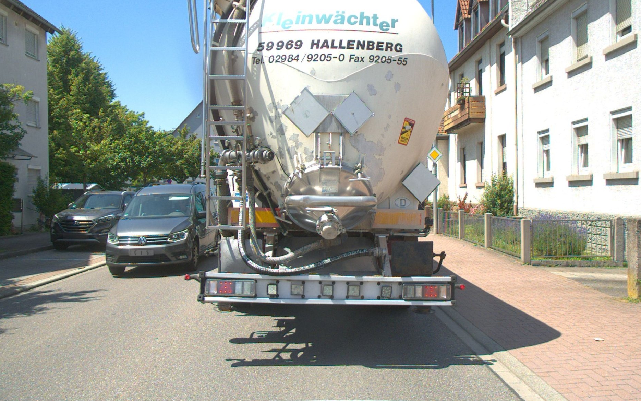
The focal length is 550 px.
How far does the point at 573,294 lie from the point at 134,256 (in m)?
8.09

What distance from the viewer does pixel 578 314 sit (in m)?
6.84

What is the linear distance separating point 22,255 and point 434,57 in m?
12.9

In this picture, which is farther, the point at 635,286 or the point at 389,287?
the point at 635,286

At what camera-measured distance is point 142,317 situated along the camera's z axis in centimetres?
713

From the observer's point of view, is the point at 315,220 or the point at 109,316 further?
the point at 109,316

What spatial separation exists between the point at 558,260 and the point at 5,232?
55.5ft

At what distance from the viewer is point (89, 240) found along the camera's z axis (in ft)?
50.3

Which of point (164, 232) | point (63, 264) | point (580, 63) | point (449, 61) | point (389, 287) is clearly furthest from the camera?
point (580, 63)

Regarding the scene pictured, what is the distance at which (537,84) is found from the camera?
58.6ft

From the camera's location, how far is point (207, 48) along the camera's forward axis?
5135 mm

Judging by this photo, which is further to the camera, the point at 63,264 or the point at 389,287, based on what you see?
the point at 63,264

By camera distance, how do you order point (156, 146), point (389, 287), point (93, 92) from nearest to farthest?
point (389, 287)
point (156, 146)
point (93, 92)

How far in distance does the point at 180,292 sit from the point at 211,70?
4562mm

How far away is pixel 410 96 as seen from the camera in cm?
528

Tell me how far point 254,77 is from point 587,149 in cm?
1296

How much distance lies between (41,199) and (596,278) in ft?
67.4

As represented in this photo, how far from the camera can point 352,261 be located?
5575 millimetres

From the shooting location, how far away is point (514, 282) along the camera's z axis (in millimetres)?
9383

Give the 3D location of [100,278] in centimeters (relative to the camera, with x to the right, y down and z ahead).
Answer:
(-435, 147, 1100)

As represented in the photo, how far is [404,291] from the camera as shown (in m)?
5.10

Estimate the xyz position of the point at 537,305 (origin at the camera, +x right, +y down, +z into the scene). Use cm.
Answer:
(292, 135, 743)

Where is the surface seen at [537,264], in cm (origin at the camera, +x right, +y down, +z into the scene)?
(455, 127, 1155)
